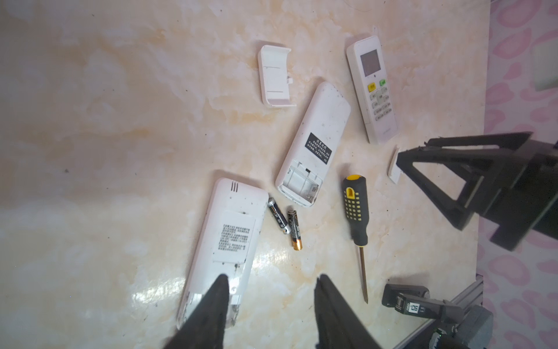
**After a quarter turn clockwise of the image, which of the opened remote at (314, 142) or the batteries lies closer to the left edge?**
the batteries

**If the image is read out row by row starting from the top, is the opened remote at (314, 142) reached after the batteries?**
no

